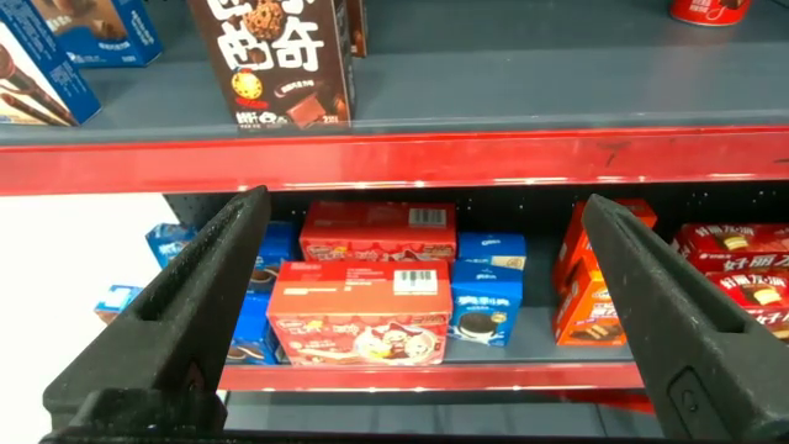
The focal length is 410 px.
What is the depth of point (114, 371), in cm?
6.9
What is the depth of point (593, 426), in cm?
92.3
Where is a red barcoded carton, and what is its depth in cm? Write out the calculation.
Pixel: (358, 315)
Endpoints: (268, 312), (450, 312)
Size in pixels = 450 - 268 = 182 px
Physical size ~ 22.6 cm
Depth = focal length * physical size / size in pixels = 410 * 22.6 / 182 = 50.9 cm
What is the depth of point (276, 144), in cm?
30.0
